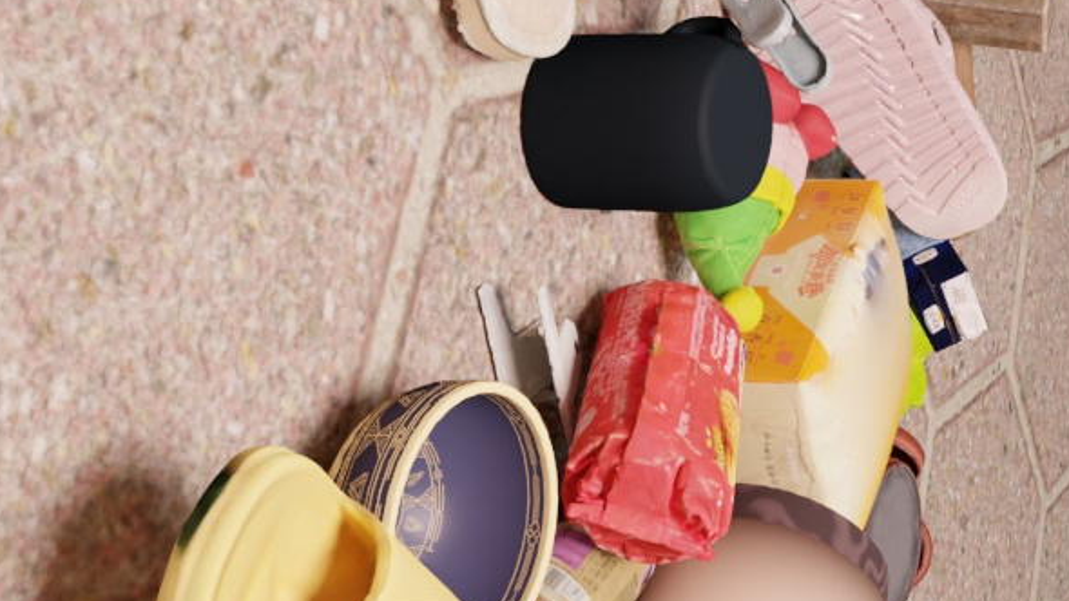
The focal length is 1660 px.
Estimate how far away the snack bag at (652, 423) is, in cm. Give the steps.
Endpoints: (693, 285), (631, 560)
Physical size ≈ 13.2 cm
Size in the image = √((693 − 631)² + (560 − 285)²) = 282 px
Depth = focal length × physical size ÷ size in the image = 1660 × 13.2 ÷ 282 = 77.7 cm
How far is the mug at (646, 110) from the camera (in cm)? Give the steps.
Endpoints: (519, 121), (773, 121)
Physical size ≈ 12.2 cm
Size in the image = 773 − 519 = 254 px
Depth = focal length × physical size ÷ size in the image = 1660 × 12.2 ÷ 254 = 79.7 cm
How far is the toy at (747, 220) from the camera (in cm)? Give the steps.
Endpoints: (794, 86), (707, 289)
Physical size ≈ 11.7 cm
Size in the image = √((794 − 707)² + (289 − 86)²) = 221 px
Depth = focal length × physical size ÷ size in the image = 1660 × 11.7 ÷ 221 = 87.9 cm
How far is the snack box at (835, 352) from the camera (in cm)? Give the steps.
Endpoints: (858, 179), (838, 514)
Physical size ≈ 19.5 cm
Size in the image = √((858 − 838)² + (514 − 179)²) = 336 px
Depth = focal length × physical size ÷ size in the image = 1660 × 19.5 ÷ 336 = 96.3 cm
